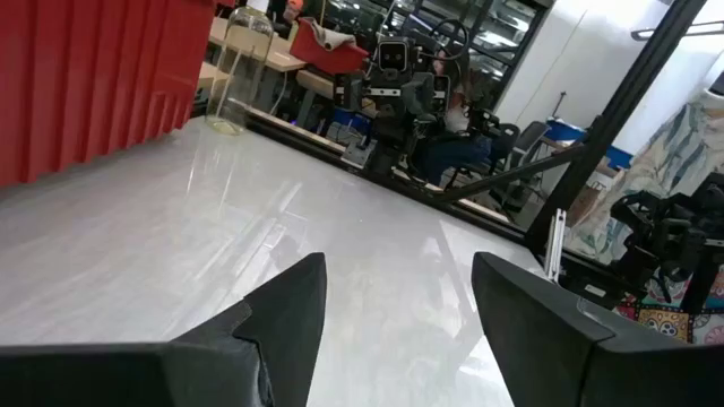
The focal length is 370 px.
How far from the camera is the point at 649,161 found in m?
3.294

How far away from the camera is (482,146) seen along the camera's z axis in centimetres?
209.9

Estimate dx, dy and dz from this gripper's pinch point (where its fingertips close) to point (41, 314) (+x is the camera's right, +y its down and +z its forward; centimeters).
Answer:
(-21.7, 5.0, 12.2)

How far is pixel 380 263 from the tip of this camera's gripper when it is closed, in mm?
371

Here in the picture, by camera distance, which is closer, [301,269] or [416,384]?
[301,269]

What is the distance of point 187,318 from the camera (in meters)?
0.278

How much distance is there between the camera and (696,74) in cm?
349.1

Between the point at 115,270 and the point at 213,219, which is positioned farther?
the point at 213,219

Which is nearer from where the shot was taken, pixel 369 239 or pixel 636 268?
pixel 369 239

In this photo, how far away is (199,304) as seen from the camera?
295 millimetres

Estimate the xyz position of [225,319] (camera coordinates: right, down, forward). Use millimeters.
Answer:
(-26, 21, 67)

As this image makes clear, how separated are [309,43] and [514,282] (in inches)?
97.39

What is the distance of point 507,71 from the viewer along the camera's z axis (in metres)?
4.473

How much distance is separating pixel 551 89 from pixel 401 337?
4937 mm

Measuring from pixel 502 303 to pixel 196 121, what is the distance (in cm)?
68.1

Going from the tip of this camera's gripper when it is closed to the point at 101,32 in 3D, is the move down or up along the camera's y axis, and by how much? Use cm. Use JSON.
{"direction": "up", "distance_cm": 17.2}

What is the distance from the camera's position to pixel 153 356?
0.116 feet

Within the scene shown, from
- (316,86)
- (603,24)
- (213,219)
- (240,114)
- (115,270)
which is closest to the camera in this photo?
(115,270)

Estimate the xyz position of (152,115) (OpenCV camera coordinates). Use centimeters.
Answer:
(-26.7, -11.4, 45.5)

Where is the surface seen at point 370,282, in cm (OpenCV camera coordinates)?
(0.6, 8.8, 43.0)

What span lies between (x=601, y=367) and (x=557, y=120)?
17.012 ft

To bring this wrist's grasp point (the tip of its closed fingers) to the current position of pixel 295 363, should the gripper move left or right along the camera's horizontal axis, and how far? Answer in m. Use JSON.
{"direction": "left", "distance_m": 0.025}

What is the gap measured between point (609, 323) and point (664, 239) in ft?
2.705

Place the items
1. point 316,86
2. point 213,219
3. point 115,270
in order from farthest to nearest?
point 316,86 → point 213,219 → point 115,270

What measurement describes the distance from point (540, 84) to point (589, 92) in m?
0.597

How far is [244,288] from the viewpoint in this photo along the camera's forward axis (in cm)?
33.5

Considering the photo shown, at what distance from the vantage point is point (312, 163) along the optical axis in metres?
0.712
